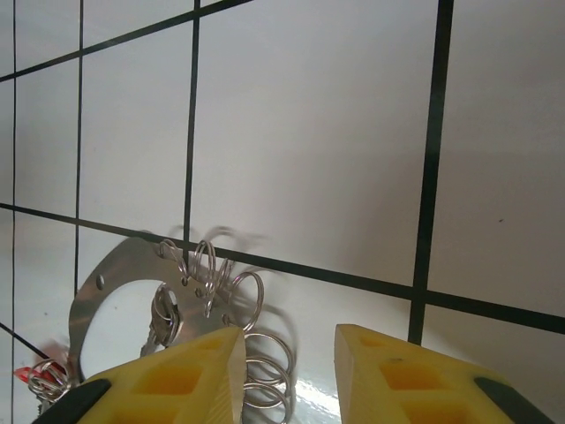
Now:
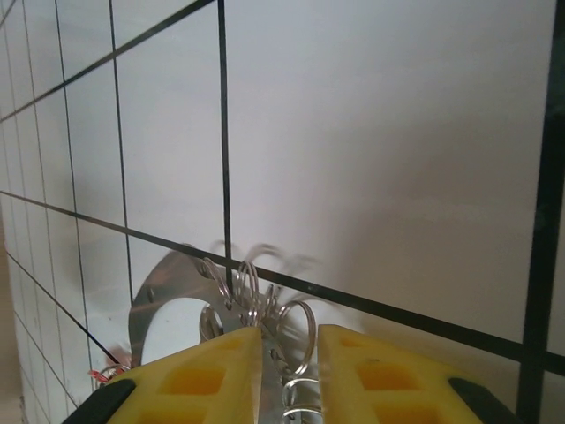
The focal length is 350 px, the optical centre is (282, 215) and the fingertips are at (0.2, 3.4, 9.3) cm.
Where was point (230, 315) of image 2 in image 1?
[185, 290]
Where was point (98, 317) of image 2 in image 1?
[30, 314]
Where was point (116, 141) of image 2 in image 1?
[74, 135]
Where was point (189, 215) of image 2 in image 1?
[149, 203]
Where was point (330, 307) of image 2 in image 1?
[275, 275]
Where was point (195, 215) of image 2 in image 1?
[155, 203]
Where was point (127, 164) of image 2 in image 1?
[84, 158]
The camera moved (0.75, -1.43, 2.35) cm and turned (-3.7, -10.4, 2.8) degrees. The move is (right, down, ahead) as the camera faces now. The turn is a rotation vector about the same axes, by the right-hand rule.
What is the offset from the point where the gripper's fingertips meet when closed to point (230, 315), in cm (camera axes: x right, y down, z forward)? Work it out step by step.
Same point in image 1: (185, 290)
Lens distortion: small
With the camera's turn undone = (185, 290) rotated by (3.7, 10.4, -2.8) degrees = (255, 268)
Disparity in y = 268 - 315 = -47 px
Pixels from centre = 268 - 215 = 53 px
Depth = (focal length · move down - pixels from centre · move ahead) / disparity = (350 · (-1.43) - 53 · 2.35) / (-47) = (-500.5 - 124.55) / (-47) = -625.05 / (-47) = 13.3 cm
Right of the camera = (x - centre x) · depth / focal length = (230 - 282) · 13.3 / 350 = -2.0 cm
Down from the camera = (y - centre y) · depth / focal length = (315 - 215) · 13.3 / 350 = 3.8 cm
Offset = (right, down, depth) - fingertips = (-2.0, 3.8, 13.3) - (0.2, 3.4, 9.3) = (-2.2, 0.4, 4.0) cm
Would the fingertips close on that exact spot? no
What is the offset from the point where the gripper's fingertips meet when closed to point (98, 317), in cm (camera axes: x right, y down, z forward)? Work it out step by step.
Same point in image 1: (30, 314)
Lens distortion: small
With the camera's turn undone = (30, 314) rotated by (3.7, 10.4, -2.8) degrees = (123, 291)
Disparity in y = 291 - 317 = -26 px
Pixels from centre = 291 - 215 = 76 px
Depth = (focal length · move down - pixels from centre · move ahead) / disparity = (350 · (-1.43) - 76 · 2.35) / (-26) = (-500.5 - 178.6) / (-26) = -679.1 / (-26) = 26.1 cm
Right of the camera ≈ -13.9 cm
Down from the camera ≈ 7.7 cm
Offset = (right, down, depth) - fingertips = (-13.9, 7.7, 26.1) - (0.2, 3.4, 9.3) = (-14.1, 4.3, 16.8) cm
Would the fingertips close on that exact spot? no
